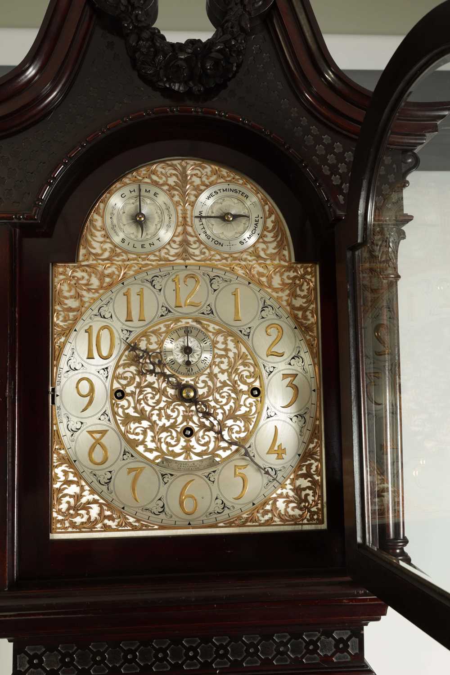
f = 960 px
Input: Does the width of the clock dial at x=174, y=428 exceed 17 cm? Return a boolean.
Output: True
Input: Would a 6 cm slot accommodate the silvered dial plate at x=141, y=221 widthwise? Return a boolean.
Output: False
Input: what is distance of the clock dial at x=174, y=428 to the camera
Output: I'd estimate 113.3 cm.
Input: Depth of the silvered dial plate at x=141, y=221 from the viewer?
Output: 115.2 cm.
